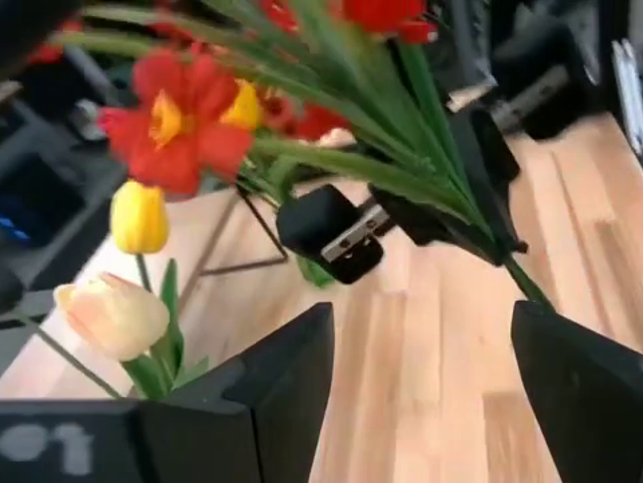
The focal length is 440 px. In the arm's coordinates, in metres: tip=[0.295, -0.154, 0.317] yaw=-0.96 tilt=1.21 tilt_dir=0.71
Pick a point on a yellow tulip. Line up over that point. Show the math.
Yellow tulip: at (138, 213)
Going straight down, the gripper lands: below the image
Gap right in the image ≈ -0.175 m
Gap up in the image ≈ 0.139 m
Image right, in the arm's axes = (cos(yaw), sin(yaw)) = (cos(-0.96), sin(-0.96)) = (0.574, -0.819)
Image up, in the arm's axes = (-sin(yaw), cos(yaw)) = (0.819, 0.574)
Move = gap right × image right + gap up × image up = -0.175 × (0.574, -0.819) + 0.139 × (0.819, 0.574) = (0.013, 0.223) m
New position = tip + move = (0.295, -0.154) + (0.013, 0.223) = (0.308, 0.069) m
Distance to move = √(0.013² + 0.223²) = 0.223 m
Lined up to begin with (within 0.02 m)? 0.223 ≥ 0.02, so no
